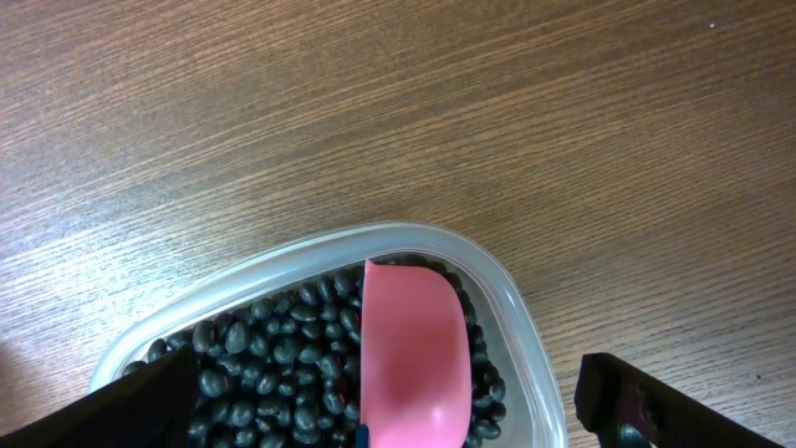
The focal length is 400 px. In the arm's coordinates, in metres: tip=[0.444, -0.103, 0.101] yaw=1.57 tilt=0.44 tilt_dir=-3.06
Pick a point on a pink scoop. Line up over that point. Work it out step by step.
Pink scoop: pixel (416, 397)
Going straight down, the gripper lands at: (398, 331)
Gap right in the image ≈ 0.006 m
Gap up in the image ≈ -0.020 m
Image right, in the arm's axes = (cos(yaw), sin(yaw)) = (cos(1.57), sin(1.57)) = (0.001, 1.000)
Image up, in the arm's axes = (-sin(yaw), cos(yaw)) = (-1.000, 0.001)
Move = gap right × image right + gap up × image up = 0.006 × (0.001, 1.000) + (-0.020) × (-1.000, 0.001) = (0.020, 0.006) m
Target = tip + move = (0.444, -0.103) + (0.020, 0.006) = (0.464, -0.097) m
Distance to move = √(0.020² + 0.006²) = 0.021 m
Lined up before moving (within 0.02 m)? 0.021 ≥ 0.02, so no
